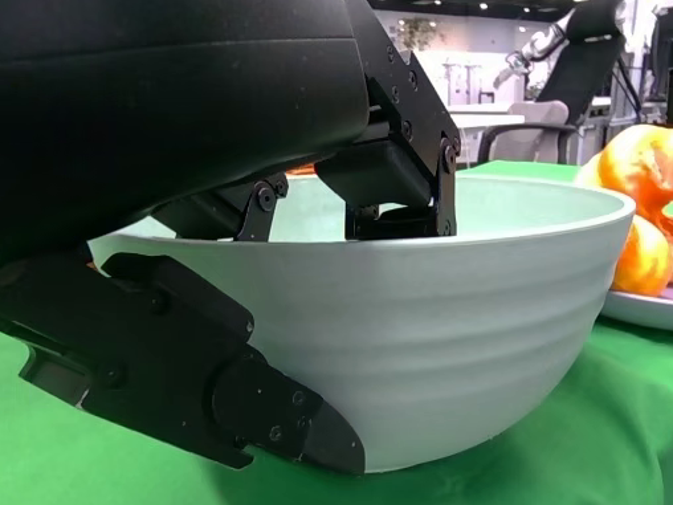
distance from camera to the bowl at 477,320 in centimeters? 14.4 cm
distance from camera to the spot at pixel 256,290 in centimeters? 14.3 cm
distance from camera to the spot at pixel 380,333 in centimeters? 14.2 cm
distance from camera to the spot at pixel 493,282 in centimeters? 14.0 cm
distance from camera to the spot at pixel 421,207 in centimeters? 15.9 cm
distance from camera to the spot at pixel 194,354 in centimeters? 10.6 cm
